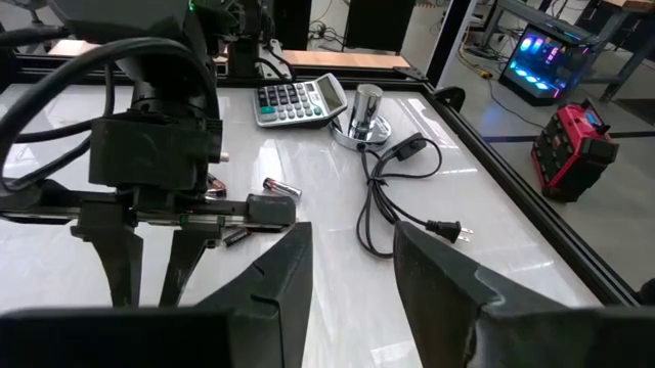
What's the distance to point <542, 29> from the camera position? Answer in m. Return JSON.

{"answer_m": 2.749}

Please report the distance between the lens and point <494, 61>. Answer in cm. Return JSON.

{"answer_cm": 347.8}

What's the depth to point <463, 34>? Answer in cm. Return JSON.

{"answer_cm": 244.6}

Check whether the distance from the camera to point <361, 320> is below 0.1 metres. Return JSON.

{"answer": false}

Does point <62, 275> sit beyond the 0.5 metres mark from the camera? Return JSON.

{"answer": false}

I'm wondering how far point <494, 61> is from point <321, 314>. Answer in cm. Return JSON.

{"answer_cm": 389.2}

